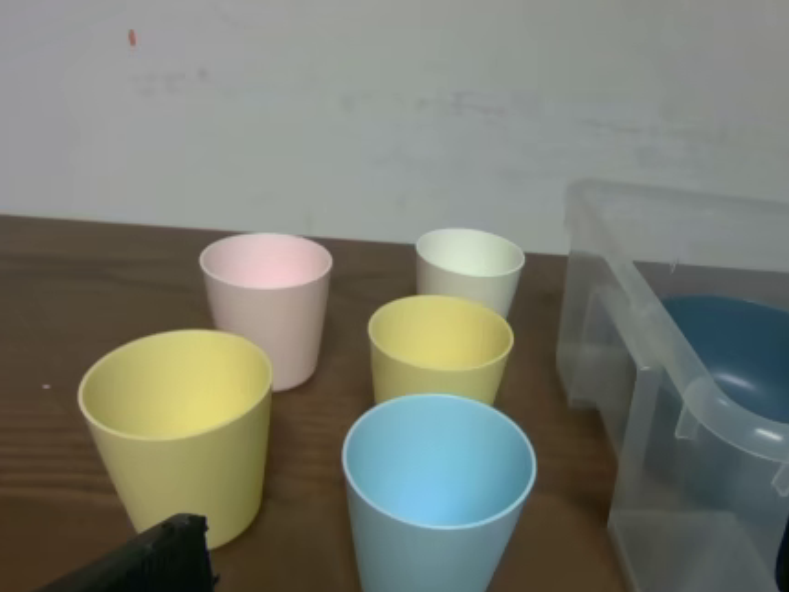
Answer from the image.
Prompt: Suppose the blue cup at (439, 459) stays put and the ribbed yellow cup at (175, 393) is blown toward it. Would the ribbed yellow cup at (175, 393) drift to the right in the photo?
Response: yes

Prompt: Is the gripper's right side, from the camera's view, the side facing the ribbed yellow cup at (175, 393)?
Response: no

